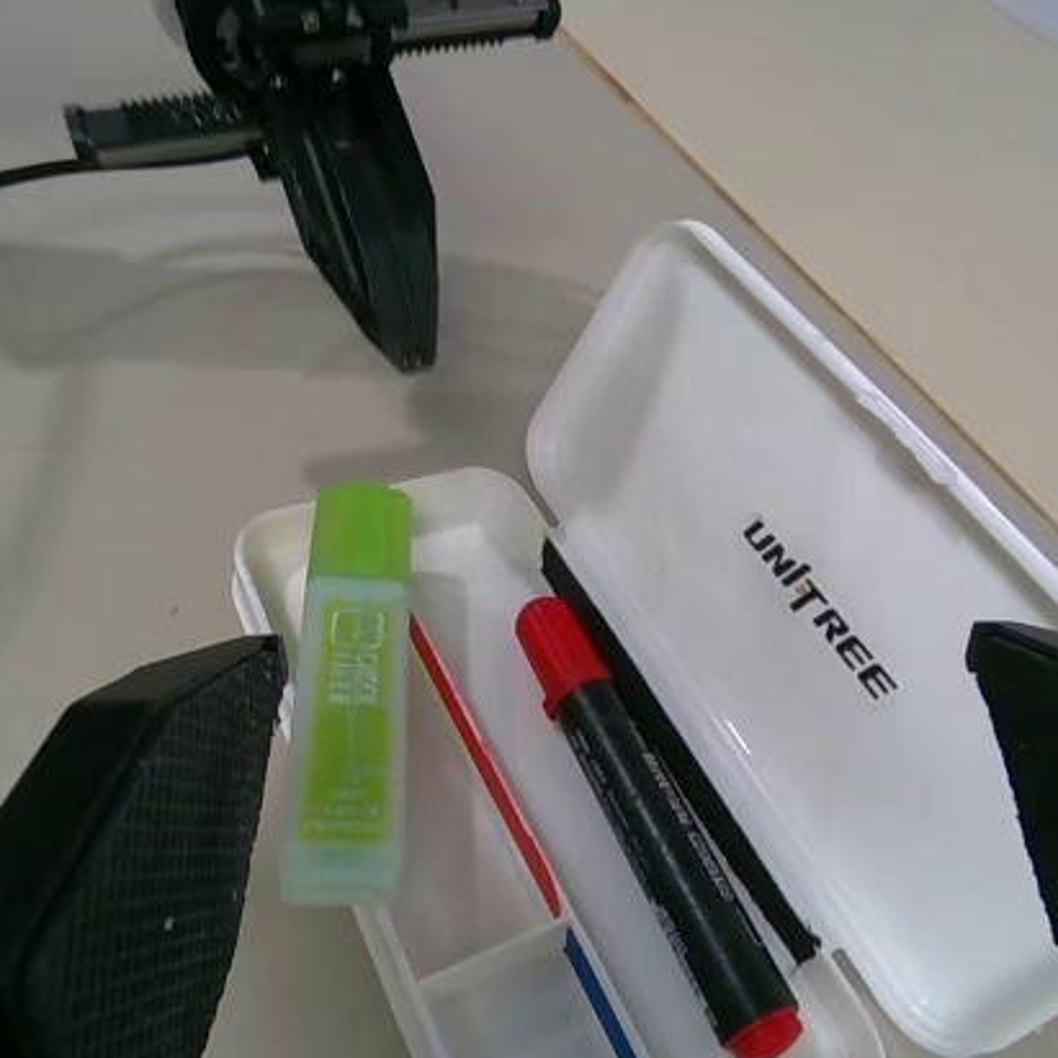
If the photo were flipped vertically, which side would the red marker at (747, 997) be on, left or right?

Right

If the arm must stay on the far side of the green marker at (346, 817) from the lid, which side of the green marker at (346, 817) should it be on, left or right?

Left

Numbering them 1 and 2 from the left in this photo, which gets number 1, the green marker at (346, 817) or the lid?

The green marker

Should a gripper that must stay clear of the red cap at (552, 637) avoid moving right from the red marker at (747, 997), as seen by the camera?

No

